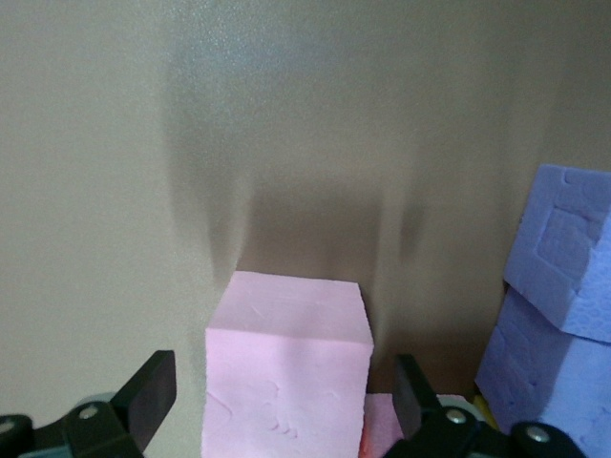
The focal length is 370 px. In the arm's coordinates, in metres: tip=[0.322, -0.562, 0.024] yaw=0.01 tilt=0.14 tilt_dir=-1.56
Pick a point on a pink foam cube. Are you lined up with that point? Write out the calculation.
Pink foam cube: at (287, 382)
Spot straight below the gripper: (285, 372)
Offset right in the image: about 0.003 m
Offset up in the image: about 0.014 m (measured parallel to the ground, though from here the point appears below the landing spot)
Image right, in the arm's axes = (cos(yaw), sin(yaw)) = (cos(0.01), sin(0.01)) = (1.000, 0.010)
Image up, in the arm's axes = (-sin(yaw), cos(yaw)) = (-0.010, 1.000)
Move = offset right * image right + offset up * image up = 0.003 * (1.000, 0.010) + 0.014 * (-0.010, 1.000) = (0.003, 0.014) m
New position = tip + move = (0.322, -0.562) + (0.003, 0.014) = (0.325, -0.548) m
Length of the move = sqrt(0.003^2 + 0.014^2) = 0.014 m
Lined up (within 0.02 m)? 0.014 < 0.02, so yes
